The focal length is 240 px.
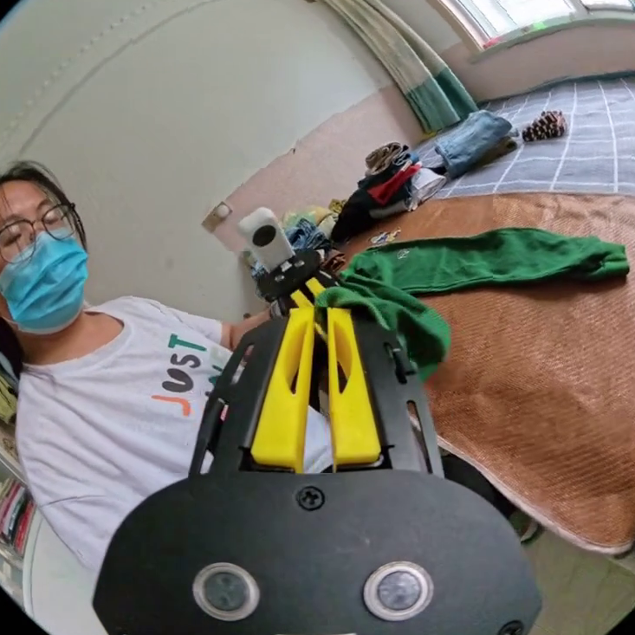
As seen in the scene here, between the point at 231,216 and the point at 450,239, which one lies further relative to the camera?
the point at 231,216

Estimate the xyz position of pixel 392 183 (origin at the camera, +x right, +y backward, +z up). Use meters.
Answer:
(0.325, -0.949, 0.596)

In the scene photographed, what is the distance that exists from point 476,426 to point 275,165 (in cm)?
189.3

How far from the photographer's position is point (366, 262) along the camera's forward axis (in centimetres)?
88.3

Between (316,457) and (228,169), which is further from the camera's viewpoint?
(228,169)

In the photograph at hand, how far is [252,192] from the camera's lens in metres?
1.60

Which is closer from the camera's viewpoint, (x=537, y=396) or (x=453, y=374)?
(x=537, y=396)

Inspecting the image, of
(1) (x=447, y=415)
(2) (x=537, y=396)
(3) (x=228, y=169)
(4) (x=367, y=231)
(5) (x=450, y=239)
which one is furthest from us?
(3) (x=228, y=169)

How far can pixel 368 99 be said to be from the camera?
1585 millimetres

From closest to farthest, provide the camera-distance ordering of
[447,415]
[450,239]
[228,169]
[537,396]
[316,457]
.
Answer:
[537,396], [447,415], [316,457], [450,239], [228,169]

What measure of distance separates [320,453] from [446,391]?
0.31 metres

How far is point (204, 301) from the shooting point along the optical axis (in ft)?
5.82

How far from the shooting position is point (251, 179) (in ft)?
5.12

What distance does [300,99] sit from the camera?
56.50 inches

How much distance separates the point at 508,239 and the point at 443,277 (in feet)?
0.65

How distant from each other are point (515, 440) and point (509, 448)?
1.5cm

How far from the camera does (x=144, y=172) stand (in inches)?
50.75

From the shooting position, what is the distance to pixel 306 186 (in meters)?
1.69

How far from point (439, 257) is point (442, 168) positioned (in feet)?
2.50

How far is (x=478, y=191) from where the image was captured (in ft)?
2.32

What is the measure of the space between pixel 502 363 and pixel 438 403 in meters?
0.14

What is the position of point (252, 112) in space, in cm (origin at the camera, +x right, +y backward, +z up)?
(-50.1, -137.5, 150.0)

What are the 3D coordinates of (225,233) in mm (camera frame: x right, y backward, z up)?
(-674, -1642, 606)
